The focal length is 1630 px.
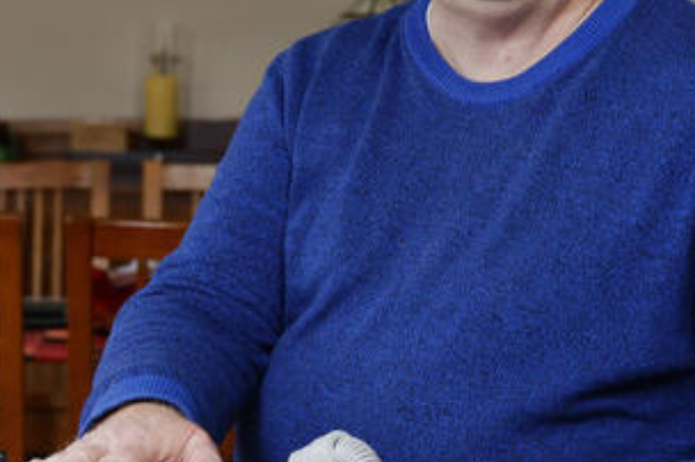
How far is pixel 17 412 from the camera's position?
228cm

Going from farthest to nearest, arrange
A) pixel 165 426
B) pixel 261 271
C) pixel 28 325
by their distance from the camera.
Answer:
pixel 28 325 > pixel 261 271 > pixel 165 426

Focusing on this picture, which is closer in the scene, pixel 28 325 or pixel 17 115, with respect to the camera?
pixel 28 325

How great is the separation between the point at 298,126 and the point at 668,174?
1.07 ft

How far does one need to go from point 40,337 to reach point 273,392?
5.12 ft

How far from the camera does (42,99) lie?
435 cm

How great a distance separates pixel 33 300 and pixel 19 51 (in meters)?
1.42

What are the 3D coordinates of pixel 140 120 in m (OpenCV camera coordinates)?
(-0.56, -0.30, 4.35)

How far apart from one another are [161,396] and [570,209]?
0.33 metres

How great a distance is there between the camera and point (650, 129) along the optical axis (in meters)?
1.20

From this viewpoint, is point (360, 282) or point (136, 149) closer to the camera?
point (360, 282)

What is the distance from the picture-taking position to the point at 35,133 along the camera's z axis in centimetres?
423

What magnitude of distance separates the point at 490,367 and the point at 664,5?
1.07 ft

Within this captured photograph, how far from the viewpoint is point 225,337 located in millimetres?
1310

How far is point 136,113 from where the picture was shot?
14.3ft

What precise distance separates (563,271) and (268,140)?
0.30m

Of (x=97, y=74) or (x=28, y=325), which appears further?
(x=97, y=74)

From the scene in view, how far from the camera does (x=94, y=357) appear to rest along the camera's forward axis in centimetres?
241

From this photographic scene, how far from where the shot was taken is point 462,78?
1313mm

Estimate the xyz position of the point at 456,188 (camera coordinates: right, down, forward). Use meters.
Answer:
(0.08, -0.03, 1.25)

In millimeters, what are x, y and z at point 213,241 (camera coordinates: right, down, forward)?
(-111, 8, 1346)

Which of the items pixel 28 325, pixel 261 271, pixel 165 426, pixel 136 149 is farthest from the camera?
pixel 136 149

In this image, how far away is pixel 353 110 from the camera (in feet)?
4.41
